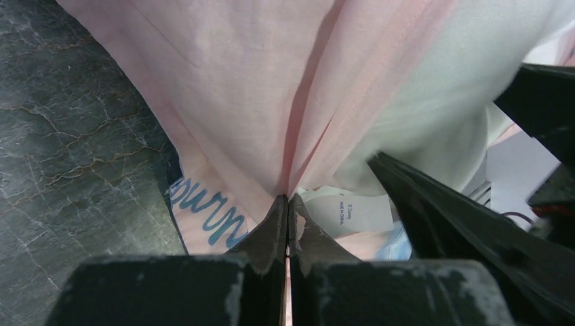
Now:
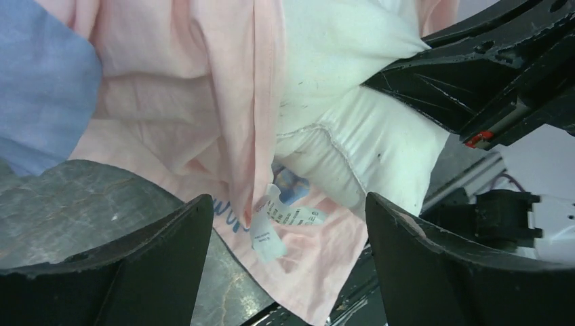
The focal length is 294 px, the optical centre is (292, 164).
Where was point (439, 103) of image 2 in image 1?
moved
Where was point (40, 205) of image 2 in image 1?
[61, 150]
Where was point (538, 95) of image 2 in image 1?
out of view
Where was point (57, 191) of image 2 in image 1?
[93, 132]
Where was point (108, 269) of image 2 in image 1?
on the gripper
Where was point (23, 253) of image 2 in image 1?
[19, 229]
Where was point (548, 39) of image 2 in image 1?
out of view
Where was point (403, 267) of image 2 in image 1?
on the gripper
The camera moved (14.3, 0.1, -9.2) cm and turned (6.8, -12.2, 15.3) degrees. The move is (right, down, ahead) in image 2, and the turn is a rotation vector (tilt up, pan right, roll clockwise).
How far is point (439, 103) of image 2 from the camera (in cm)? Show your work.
In image 1: it moved, so can't triangulate
Depth by eye ≈ 20.1 cm
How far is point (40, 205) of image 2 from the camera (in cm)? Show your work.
In image 1: (61, 150)
Lens distortion: small
Corrected for the turn = (61, 150) rotated by (-6.8, 12.2, -15.3) degrees = (154, 231)
Shift in x = 154 - 40 = 114 px
Pixels from centre = 154 - 292 = -138 px
Depth = (focal length × move right - pixels from centre × move ahead) / shift = (294 × 14.3 - (-138) × (-9.2)) / 114 = (4204.2 - 1269.6) / 114 = 2934.6 / 114 = 25.7 cm
